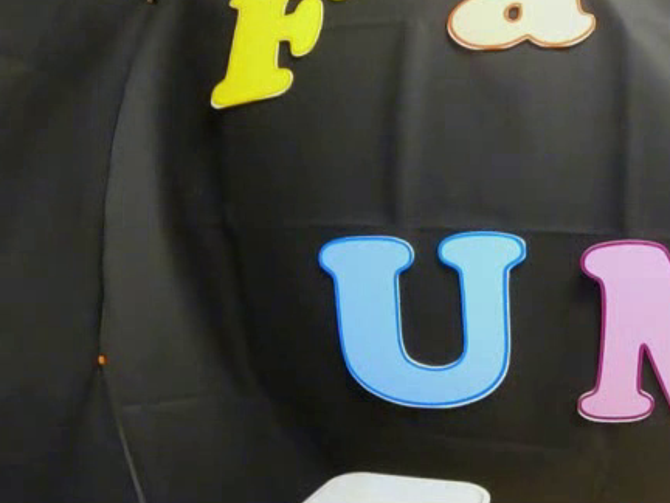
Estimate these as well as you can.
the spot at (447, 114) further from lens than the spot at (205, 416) No.
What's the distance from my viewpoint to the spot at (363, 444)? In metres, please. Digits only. 0.86
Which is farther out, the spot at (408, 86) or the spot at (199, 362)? spot at (199, 362)
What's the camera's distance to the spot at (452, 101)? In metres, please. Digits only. 0.73
